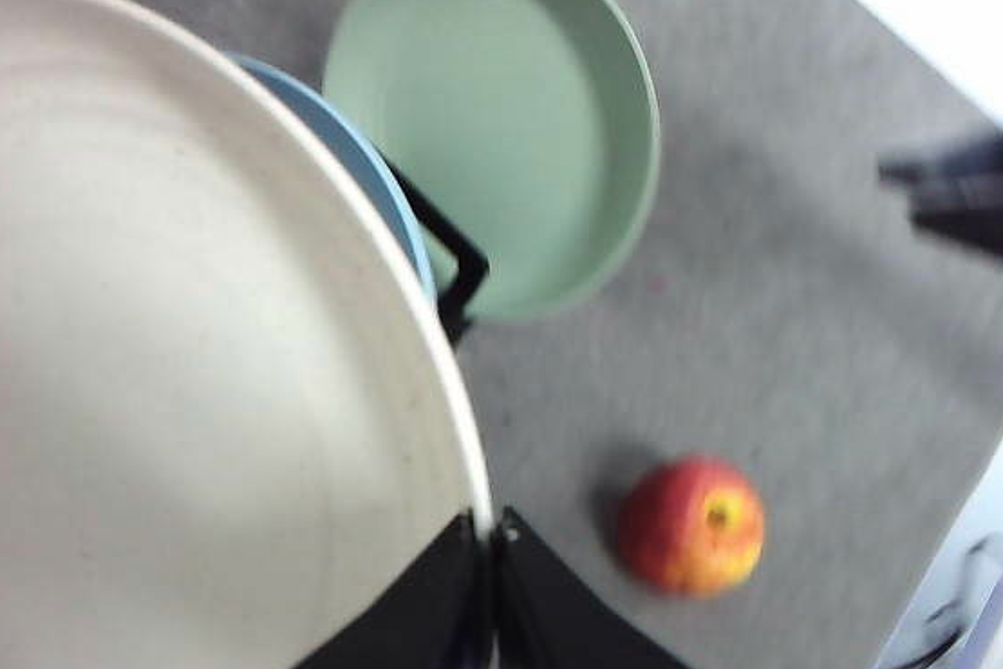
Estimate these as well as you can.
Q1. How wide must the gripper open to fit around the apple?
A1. approximately 7.8 cm

